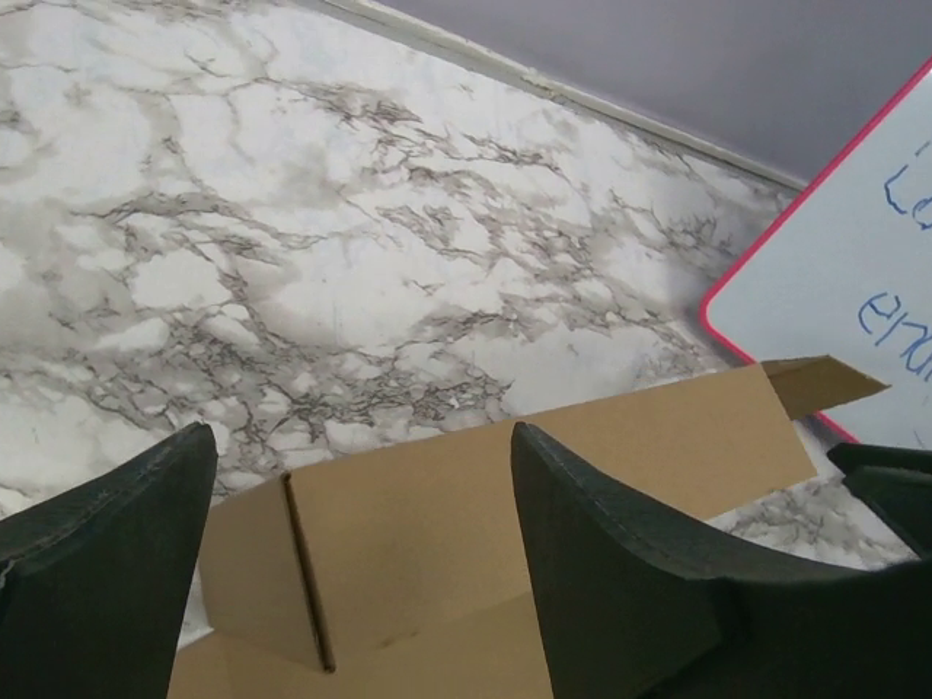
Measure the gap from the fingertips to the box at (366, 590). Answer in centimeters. roughly 7.1 cm
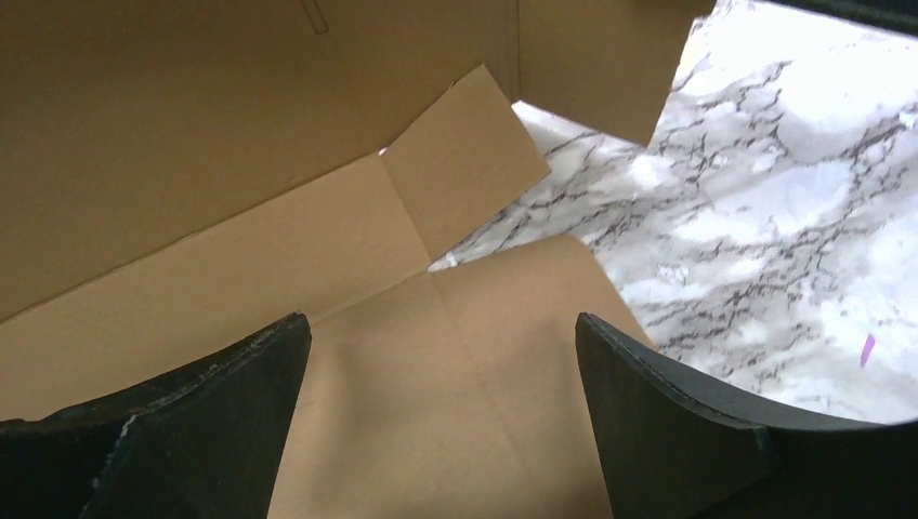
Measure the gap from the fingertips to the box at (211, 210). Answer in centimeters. roughly 10.8 cm
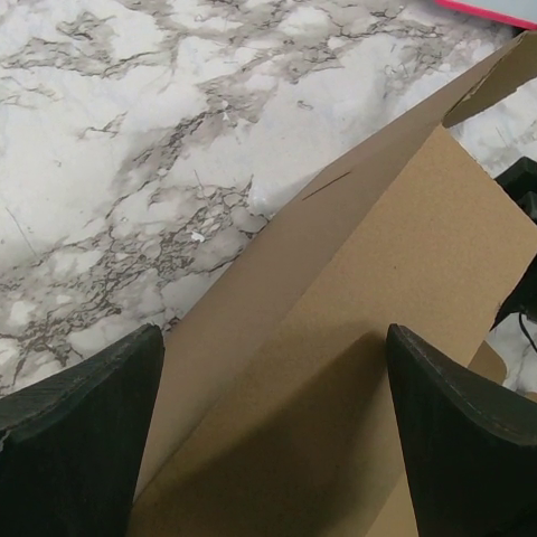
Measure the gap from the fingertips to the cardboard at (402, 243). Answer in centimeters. roughly 5.1 cm
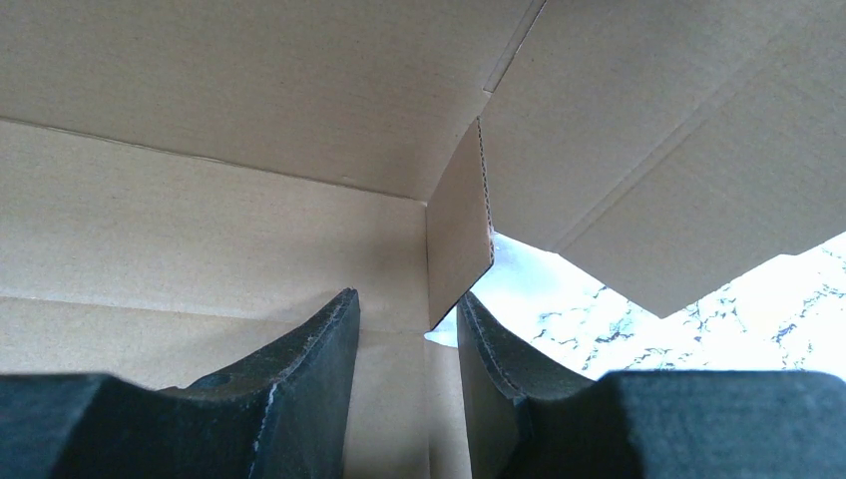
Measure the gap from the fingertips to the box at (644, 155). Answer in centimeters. roughly 9.4 cm
